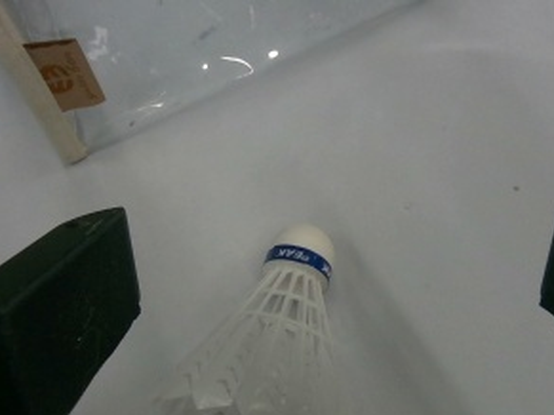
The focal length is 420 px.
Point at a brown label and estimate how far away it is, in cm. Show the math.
Pixel: (63, 73)
Edge pixels: (50, 42), (82, 107)
Apparent size = sqrt((82 - 50)^2 + (107 - 42)^2) = 72 px
Real size ≈ 2.9 cm
Depth = focal length * real size / apparent size = 420 * 2.9 / 72 = 16.9 cm
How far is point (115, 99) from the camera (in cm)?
20.4
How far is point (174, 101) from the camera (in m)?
0.20
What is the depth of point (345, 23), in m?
0.22
